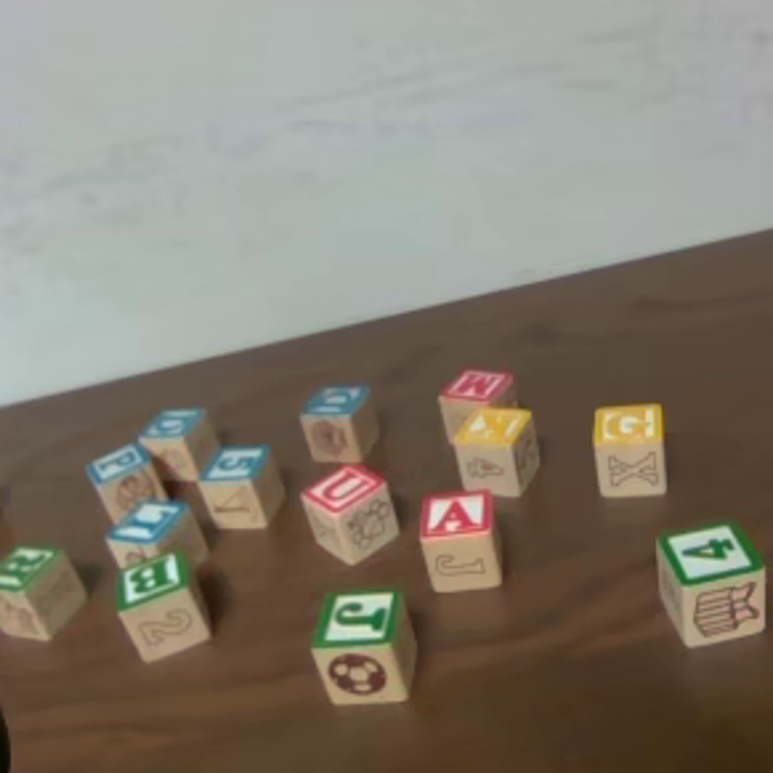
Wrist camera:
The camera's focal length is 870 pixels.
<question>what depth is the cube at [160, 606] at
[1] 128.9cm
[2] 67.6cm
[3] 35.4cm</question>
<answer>3</answer>
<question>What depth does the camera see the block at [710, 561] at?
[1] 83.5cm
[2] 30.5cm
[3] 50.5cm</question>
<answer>2</answer>
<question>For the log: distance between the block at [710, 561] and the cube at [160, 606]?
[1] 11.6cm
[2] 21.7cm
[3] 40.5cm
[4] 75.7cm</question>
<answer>2</answer>
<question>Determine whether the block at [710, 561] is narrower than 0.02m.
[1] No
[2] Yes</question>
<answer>1</answer>
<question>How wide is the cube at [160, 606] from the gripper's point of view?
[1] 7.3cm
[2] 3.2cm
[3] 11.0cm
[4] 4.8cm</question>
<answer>2</answer>
